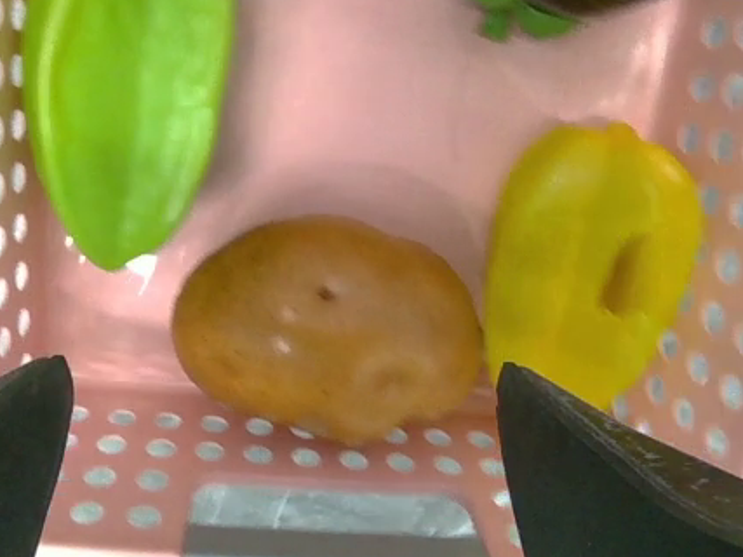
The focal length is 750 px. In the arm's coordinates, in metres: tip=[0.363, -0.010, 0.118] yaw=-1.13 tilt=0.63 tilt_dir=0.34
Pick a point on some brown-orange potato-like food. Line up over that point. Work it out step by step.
Brown-orange potato-like food: at (327, 340)
Going straight down, the gripper lands at: (276, 299)
Offset right in the image ≈ 0.013 m
Offset up in the image ≈ -0.010 m
Image right, in the arm's axes = (cos(yaw), sin(yaw)) = (cos(-1.13), sin(-1.13)) = (0.427, -0.904)
Image up, in the arm's axes = (-sin(yaw), cos(yaw)) = (0.904, 0.427)
Move = offset right × image right + offset up × image up = 0.013 × (0.427, -0.904) + (-0.010) × (0.904, 0.427) = (-0.003, -0.016) m
Target = tip + move = (0.363, -0.010) + (-0.003, -0.016) = (0.360, -0.026) m
Length of the move = √((-0.003)² + (-0.016)²) = 0.016 m
Lined up before the move (within 0.02 m)? 0.016 < 0.02, so yes
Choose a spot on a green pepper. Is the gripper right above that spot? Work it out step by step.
Green pepper: at (127, 32)
Going straight down, the gripper lands at: (276, 299)
Offset right in the image ≈ -0.036 m
Offset up in the image ≈ 0.068 m
Image right, in the arm's axes = (cos(yaw), sin(yaw)) = (cos(-1.13), sin(-1.13)) = (0.427, -0.904)
Image up, in the arm's axes = (-sin(yaw), cos(yaw)) = (0.904, 0.427)
Move = offset right × image right + offset up × image up = -0.036 × (0.427, -0.904) + 0.068 × (0.904, 0.427) = (0.046, 0.062) m
Target = tip + move = (0.363, -0.010) + (0.046, 0.062) = (0.409, 0.052) m
Length of the move = √(0.046² + 0.062²) = 0.077 m
Lined up (within 0.02 m)? 0.077 ≥ 0.02, so no
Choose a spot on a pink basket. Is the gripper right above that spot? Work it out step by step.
Pink basket: at (388, 110)
Going straight down, the gripper lands at: (276, 299)
Offset right in the image ≈ 0.035 m
Offset up in the image ≈ 0.049 m
Image right, in the arm's axes = (cos(yaw), sin(yaw)) = (cos(-1.13), sin(-1.13)) = (0.427, -0.904)
Image up, in the arm's axes = (-sin(yaw), cos(yaw)) = (0.904, 0.427)
Move = offset right × image right + offset up × image up = 0.035 × (0.427, -0.904) + 0.049 × (0.904, 0.427) = (0.059, -0.011) m
Target = tip + move = (0.363, -0.010) + (0.059, -0.011) = (0.422, -0.021) m
Length of the move = √(0.059² + (-0.011)²) = 0.060 m
Lined up (within 0.02 m)? 0.060 ≥ 0.02, so no
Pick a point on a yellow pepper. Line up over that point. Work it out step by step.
Yellow pepper: at (599, 218)
Going straight down, the gripper lands at: (276, 299)
Offset right in the image ≈ 0.084 m
Offset up in the image ≈ 0.023 m
Image right, in the arm's axes = (cos(yaw), sin(yaw)) = (cos(-1.13), sin(-1.13)) = (0.427, -0.904)
Image up, in the arm's axes = (-sin(yaw), cos(yaw)) = (0.904, 0.427)
Move = offset right × image right + offset up × image up = 0.084 × (0.427, -0.904) + 0.023 × (0.904, 0.427) = (0.057, -0.066) m
Target = tip + move = (0.363, -0.010) + (0.057, -0.066) = (0.420, -0.076) m
Length of the move = √(0.057² + (-0.066)²) = 0.087 m
Lined up before the move (within 0.02 m)? 0.087 ≥ 0.02, so no
